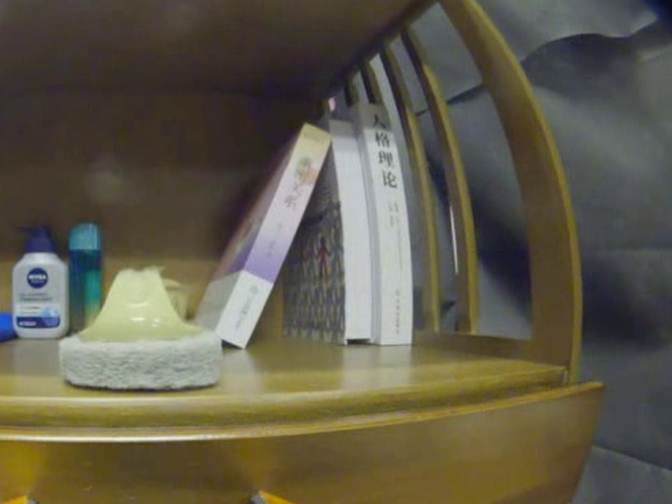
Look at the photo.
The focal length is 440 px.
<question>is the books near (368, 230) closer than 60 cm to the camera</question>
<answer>Yes.</answer>
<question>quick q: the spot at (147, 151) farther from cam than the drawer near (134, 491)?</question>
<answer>Yes.</answer>
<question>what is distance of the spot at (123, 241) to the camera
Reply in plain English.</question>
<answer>45.8 cm from the camera.</answer>
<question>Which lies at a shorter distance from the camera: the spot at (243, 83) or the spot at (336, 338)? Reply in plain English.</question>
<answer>Going with the spot at (336, 338).</answer>
